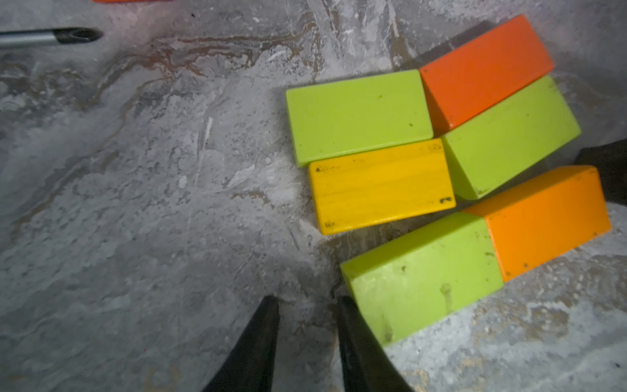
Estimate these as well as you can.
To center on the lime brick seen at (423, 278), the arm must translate right.
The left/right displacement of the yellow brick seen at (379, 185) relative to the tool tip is three centimetres to the right.
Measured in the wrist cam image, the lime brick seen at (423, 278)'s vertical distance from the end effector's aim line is two centimetres up.
